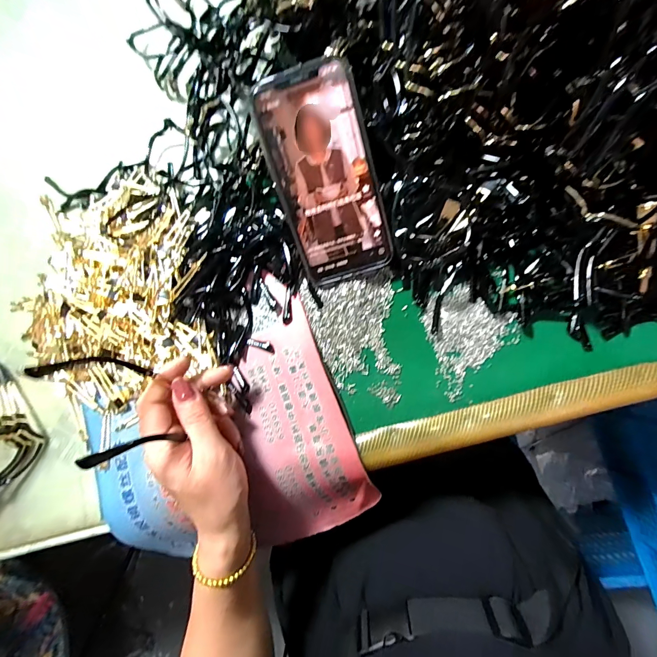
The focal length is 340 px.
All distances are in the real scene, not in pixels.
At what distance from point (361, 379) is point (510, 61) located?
24.2 centimetres

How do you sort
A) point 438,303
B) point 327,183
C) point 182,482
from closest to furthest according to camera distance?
point 182,482
point 327,183
point 438,303

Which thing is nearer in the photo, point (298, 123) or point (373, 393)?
point (298, 123)

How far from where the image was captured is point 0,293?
0.377m

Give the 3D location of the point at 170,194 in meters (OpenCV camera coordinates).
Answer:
(-0.167, -0.142, 0.361)

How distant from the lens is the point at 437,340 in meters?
0.298

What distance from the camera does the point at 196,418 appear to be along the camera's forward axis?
0.256 meters

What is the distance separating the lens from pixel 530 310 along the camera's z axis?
286mm

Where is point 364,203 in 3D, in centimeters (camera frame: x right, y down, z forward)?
(2.9, -10.2, 27.9)

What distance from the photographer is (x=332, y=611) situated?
1.143 feet

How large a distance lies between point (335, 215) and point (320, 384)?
0.146 meters

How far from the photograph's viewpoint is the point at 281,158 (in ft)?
0.878

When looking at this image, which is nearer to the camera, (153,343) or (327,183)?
(327,183)

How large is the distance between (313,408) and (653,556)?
0.703 meters

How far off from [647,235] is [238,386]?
34.9 centimetres

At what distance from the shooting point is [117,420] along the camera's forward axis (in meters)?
0.336

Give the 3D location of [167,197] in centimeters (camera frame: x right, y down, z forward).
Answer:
(-17.0, -13.8, 35.9)

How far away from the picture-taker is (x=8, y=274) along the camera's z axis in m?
0.384

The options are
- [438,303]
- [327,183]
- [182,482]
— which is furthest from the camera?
[438,303]

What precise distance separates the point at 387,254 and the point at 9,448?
423 mm

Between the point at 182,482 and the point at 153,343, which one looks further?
the point at 153,343

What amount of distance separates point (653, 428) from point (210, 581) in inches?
23.74

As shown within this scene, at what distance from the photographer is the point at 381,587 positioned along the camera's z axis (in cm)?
33.4
